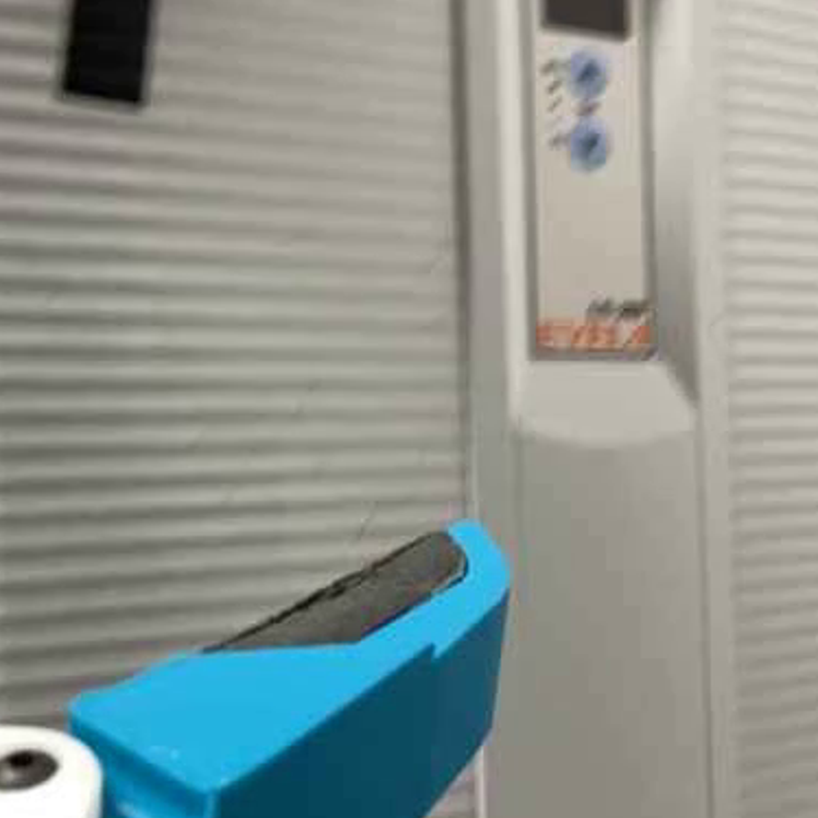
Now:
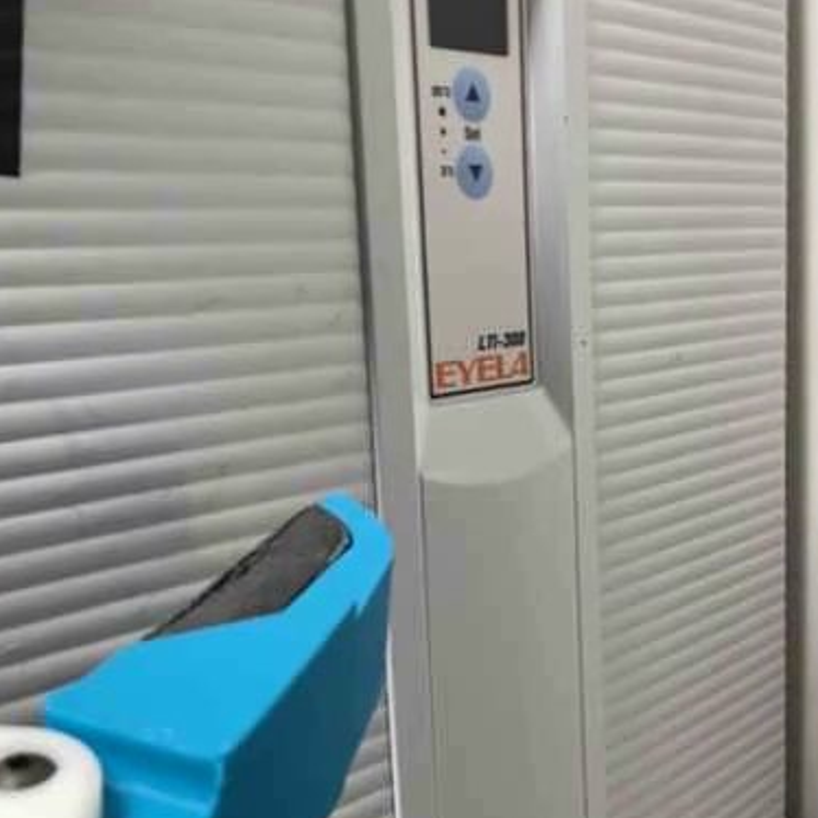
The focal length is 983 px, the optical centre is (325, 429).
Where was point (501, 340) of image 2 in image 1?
[616, 309]
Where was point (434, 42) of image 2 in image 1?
[546, 25]
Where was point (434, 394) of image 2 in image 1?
[536, 355]
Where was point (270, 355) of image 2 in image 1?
[362, 291]
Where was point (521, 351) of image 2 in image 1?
[639, 323]
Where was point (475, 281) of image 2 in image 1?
[587, 248]
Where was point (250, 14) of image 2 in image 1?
out of view
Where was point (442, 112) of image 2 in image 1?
[553, 89]
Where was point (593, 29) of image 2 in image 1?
[726, 18]
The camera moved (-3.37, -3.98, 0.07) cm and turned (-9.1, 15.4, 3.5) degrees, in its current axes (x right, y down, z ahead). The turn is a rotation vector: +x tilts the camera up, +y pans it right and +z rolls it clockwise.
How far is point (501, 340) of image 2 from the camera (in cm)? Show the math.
Same point in image 1: (616, 309)
Lens distortion: small
Corrected for the turn = (616, 309) rotated by (9.1, -15.4, -3.5) degrees = (336, 144)
Parallax in y = 144 - 340 = -196 px
Pixels from centre = 144 - 429 = -285 px
Depth = (focal length × move down - pixels from centre × move ahead) / parallax = (983 × (-3.98) - (-285) × 0.07) / (-196) = (-3912.34 - (-19.95)) / (-196) = -3892.39 / (-196) = 19.9 cm
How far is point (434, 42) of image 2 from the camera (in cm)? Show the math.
Same point in image 1: (546, 25)
Lens distortion: small
Corrected for the turn = (546, 25) rotated by (9.1, -15.4, -3.5) degrees = (253, -167)
Parallax in y = -167 - 42 = -209 px
Pixels from centre = -167 - 429 = -596 px
Depth = (focal length × move down - pixels from centre × move ahead) / parallax = (983 × (-3.98) - (-596) × 0.07) / (-209) = (-3912.34 - (-41.72)) / (-209) = -3870.62 / (-209) = 18.5 cm
